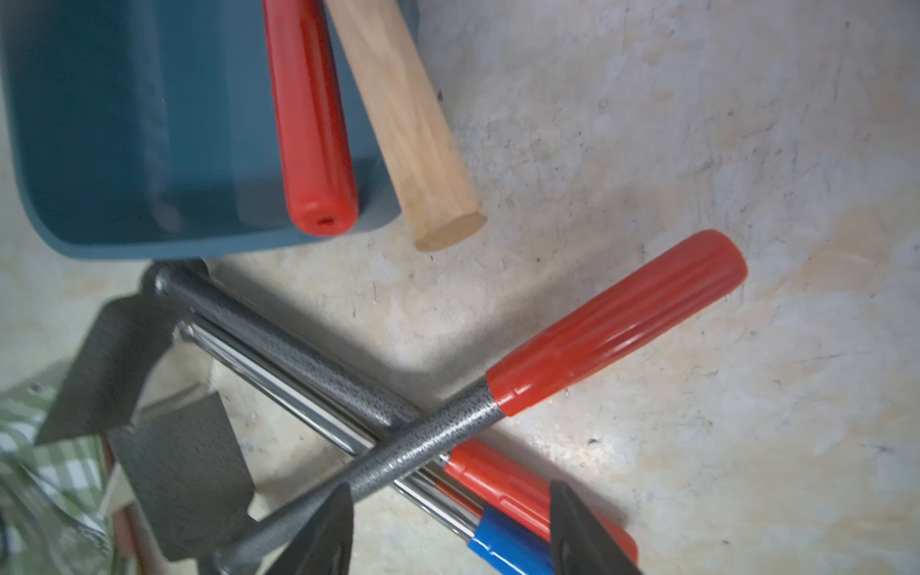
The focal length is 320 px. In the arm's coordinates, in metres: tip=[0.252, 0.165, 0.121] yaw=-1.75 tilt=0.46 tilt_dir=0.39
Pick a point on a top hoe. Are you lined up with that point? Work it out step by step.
Top hoe: at (617, 324)
Spot straight below the gripper: (488, 410)
Gap right in the picture ≈ 0.052 m
Gap up in the picture ≈ 0.042 m
Picture right, in the arm's axes = (cos(yaw), sin(yaw)) = (cos(-1.75), sin(-1.75)) = (-0.178, -0.984)
Picture up, in the arm's axes = (-sin(yaw), cos(yaw)) = (0.984, -0.178)
Move = gap right · picture right + gap up · picture up = 0.052 · (-0.178, -0.984) + 0.042 · (0.984, -0.178) = (0.032, -0.059) m
New position = tip + move = (0.252, 0.165) + (0.032, -0.059) = (0.284, 0.106) m
Length of the move = √(0.032² + (-0.059)²) = 0.067 m
Lined up (within 0.02 m)? 0.067 ≥ 0.02, so no
